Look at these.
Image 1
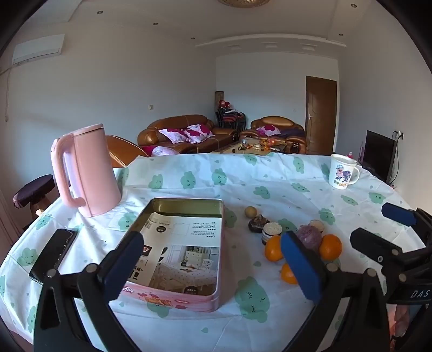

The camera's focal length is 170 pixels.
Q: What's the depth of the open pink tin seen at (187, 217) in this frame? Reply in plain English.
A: It's about 0.34 meters away.
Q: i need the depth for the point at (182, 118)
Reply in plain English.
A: 3.14 meters, roughly.
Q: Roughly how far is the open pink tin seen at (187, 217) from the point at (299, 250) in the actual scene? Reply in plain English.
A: approx 0.29 meters
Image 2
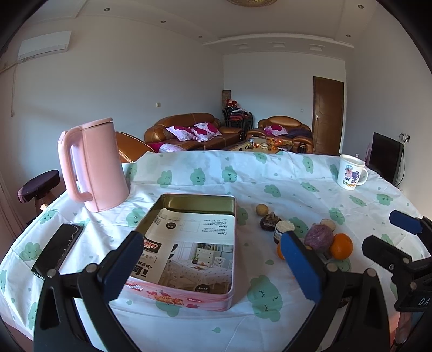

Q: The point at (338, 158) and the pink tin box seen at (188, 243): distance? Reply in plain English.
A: I get 0.64 meters.
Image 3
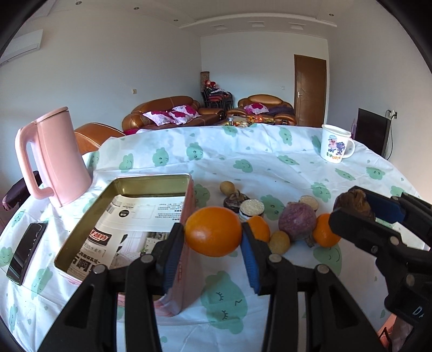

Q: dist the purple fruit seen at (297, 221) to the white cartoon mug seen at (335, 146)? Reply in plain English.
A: I'd say 0.35 meters.
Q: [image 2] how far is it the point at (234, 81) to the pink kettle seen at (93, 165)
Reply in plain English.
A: Roughly 4.92 meters.
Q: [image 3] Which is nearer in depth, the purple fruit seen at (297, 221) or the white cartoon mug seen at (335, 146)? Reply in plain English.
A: That's the purple fruit.
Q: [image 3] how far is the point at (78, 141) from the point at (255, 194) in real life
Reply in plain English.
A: Straight line: 1.44 meters.
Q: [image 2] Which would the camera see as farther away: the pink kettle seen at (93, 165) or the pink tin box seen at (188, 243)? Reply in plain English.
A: The pink kettle is more distant.
